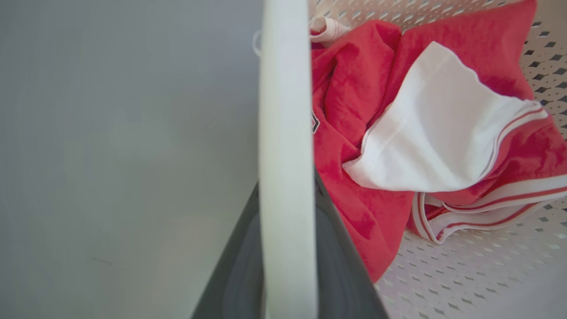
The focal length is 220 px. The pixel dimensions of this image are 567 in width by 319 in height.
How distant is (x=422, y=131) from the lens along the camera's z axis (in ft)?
0.43

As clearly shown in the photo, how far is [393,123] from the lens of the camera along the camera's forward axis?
129 mm

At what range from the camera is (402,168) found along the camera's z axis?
133 millimetres

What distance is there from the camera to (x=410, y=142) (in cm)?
13.1

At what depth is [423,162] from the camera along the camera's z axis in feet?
0.44

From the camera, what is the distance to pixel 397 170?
133 millimetres

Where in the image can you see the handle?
[285, 111]

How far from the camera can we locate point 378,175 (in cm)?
13.0
